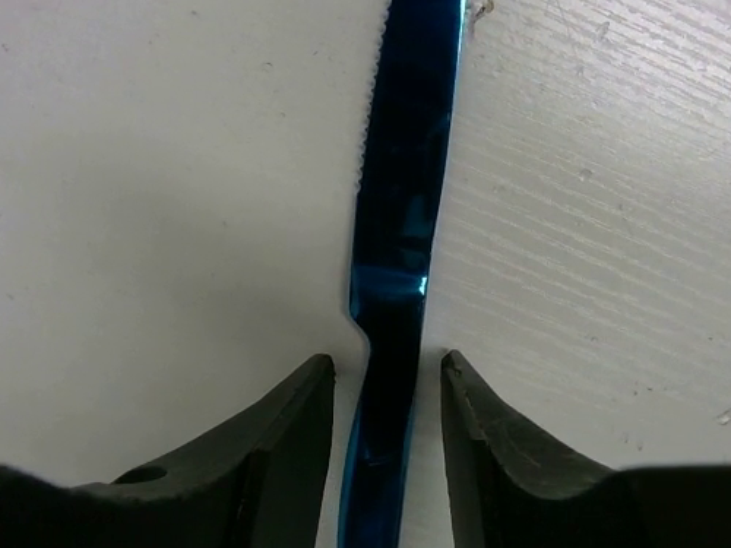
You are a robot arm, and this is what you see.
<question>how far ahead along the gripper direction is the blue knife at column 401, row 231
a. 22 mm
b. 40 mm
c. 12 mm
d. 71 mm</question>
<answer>a. 22 mm</answer>
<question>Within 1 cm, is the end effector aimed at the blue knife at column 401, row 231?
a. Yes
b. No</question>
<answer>b. No</answer>
